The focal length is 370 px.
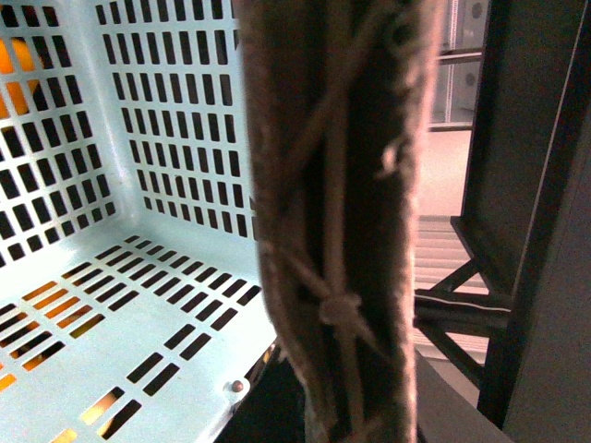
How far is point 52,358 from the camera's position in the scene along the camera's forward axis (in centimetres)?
23.9

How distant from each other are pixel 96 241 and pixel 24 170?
0.274 ft

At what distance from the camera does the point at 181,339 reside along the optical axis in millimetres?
254

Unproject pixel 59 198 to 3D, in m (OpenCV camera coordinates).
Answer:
(-0.195, -0.023, 0.302)

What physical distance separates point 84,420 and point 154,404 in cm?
3.8

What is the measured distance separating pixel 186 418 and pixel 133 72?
0.820 ft

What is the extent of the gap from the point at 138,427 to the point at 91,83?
26.1 cm

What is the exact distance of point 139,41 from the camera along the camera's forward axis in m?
0.27

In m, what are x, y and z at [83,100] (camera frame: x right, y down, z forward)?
(-0.174, -0.104, 0.300)

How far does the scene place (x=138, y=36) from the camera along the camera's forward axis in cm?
26.9

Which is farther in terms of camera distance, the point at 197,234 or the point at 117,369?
the point at 197,234

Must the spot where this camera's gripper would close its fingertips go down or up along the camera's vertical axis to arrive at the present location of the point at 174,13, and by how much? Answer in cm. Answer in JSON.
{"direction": "up", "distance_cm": 16.5}

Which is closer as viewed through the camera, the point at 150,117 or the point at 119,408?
the point at 119,408

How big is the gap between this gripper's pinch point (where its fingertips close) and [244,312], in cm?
18.4

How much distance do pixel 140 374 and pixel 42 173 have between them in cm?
17.8

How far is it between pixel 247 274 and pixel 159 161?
0.12 m

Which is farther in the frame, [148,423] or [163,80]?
[163,80]

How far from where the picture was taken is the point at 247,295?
28.8 cm

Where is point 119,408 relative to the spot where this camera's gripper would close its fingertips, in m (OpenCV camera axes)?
(-0.113, 0.087, 0.111)

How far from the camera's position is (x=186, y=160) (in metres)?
0.30

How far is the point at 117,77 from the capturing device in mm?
293

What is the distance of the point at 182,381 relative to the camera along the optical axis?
0.23 m

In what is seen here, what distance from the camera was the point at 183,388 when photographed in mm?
224

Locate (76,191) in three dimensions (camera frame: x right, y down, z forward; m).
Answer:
(-0.187, -0.030, 0.312)
